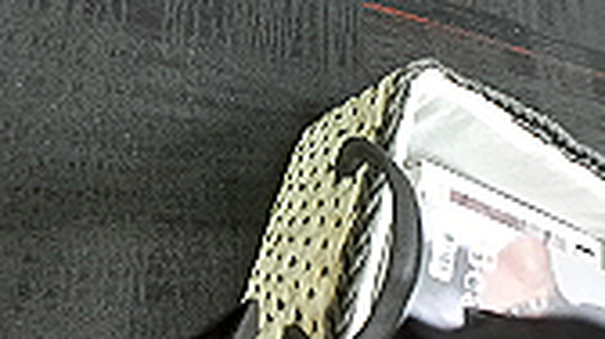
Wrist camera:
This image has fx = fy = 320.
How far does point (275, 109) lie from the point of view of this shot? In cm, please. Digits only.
36.4
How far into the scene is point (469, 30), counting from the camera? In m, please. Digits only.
0.509
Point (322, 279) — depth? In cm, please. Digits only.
20.4
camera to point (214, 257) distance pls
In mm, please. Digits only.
316
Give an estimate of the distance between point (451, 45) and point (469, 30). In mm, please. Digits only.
54
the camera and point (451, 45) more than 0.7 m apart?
nope
